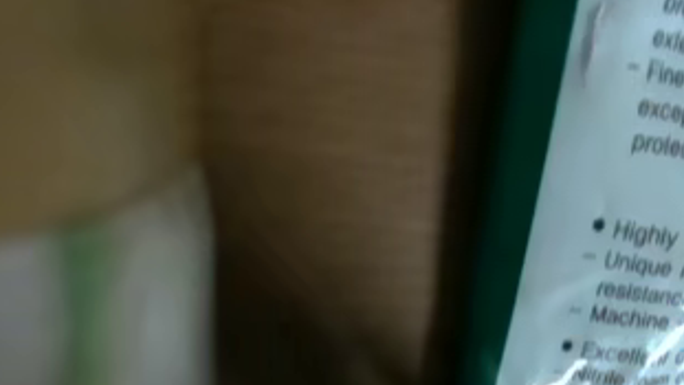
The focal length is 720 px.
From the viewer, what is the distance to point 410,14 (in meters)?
0.08

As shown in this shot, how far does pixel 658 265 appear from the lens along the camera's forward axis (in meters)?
0.08

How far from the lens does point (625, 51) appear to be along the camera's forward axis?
7.9 centimetres

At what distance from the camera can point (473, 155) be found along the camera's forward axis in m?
0.09

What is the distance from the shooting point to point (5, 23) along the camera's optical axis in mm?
79

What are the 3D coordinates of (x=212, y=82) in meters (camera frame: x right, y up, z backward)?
(-0.013, 0.011, -0.081)

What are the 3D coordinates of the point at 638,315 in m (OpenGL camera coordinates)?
(0.037, -0.015, -0.084)

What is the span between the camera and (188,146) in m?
0.08

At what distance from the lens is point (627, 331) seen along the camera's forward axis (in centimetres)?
8.5

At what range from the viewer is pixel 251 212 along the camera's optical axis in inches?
3.29

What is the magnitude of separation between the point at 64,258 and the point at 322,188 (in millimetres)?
29

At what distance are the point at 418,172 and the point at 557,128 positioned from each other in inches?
0.67

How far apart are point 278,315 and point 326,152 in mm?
20

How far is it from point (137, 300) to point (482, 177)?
4.2cm

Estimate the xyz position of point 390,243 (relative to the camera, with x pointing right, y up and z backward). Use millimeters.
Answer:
(6, -6, -86)

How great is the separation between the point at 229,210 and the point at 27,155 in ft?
0.07

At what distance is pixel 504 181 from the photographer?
0.274 ft

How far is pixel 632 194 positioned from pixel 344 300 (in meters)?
0.04
